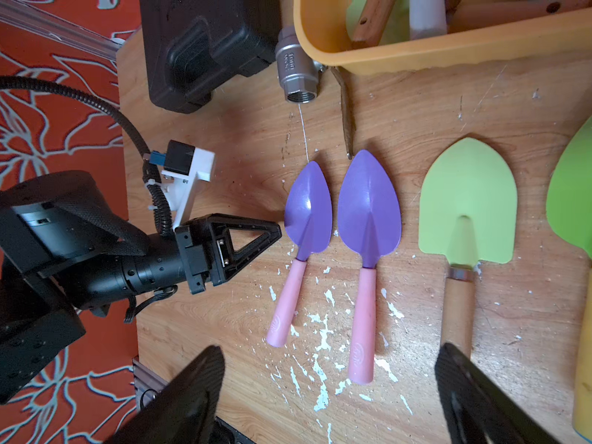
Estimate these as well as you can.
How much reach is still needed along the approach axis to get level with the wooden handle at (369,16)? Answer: 18.5 cm.
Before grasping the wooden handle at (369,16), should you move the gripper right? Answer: Yes.
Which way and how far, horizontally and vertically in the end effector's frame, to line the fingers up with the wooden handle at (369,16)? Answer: 2.9 cm right; 13.3 cm up.
